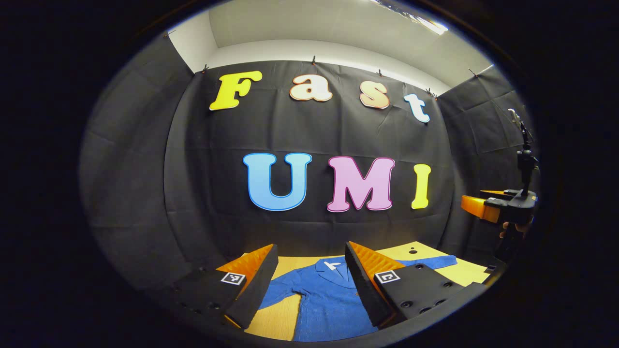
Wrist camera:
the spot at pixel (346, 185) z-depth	74.6 cm
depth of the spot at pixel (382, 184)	74.7 cm
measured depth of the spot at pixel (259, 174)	74.0 cm
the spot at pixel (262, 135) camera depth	75.5 cm
